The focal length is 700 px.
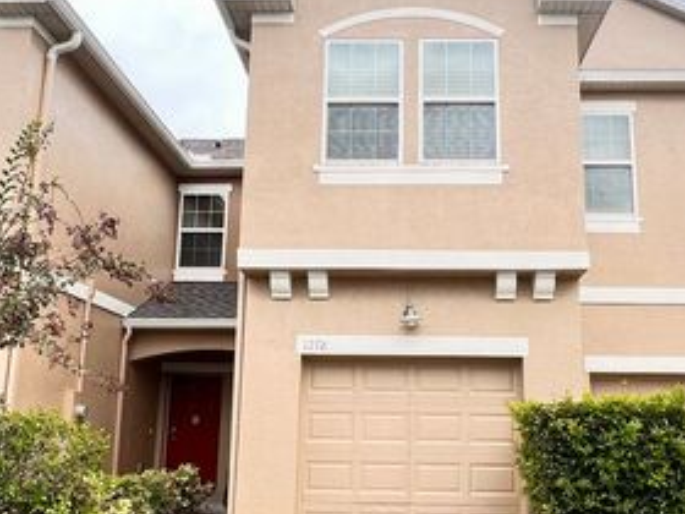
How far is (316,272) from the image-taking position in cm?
838

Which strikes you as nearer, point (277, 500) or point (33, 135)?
point (33, 135)

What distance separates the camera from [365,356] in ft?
27.3

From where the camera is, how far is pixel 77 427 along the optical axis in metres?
6.93

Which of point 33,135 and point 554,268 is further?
point 554,268

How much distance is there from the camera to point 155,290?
237 inches

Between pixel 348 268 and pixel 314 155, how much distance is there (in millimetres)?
1537

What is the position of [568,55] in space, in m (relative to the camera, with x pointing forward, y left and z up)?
(8.86, -2.91, 2.56)

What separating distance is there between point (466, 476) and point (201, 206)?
856 centimetres

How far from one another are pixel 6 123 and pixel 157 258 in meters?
4.22

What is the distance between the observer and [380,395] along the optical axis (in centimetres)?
832

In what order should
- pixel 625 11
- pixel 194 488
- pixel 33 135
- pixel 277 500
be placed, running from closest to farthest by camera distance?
pixel 33 135 < pixel 277 500 < pixel 194 488 < pixel 625 11

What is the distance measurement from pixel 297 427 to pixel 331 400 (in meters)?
0.52

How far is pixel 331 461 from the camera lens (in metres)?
8.18

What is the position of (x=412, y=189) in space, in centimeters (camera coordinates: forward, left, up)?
(859, -88, 81)

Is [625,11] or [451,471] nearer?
[451,471]

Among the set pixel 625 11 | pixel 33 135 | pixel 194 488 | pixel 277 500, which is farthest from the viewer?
pixel 625 11

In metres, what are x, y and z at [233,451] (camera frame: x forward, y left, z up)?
(8.25, 1.25, -2.30)

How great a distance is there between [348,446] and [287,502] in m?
0.94

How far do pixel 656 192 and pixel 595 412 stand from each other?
4881mm

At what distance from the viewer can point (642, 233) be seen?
399 inches

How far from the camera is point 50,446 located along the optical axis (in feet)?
20.5

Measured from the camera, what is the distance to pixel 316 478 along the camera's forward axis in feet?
26.7
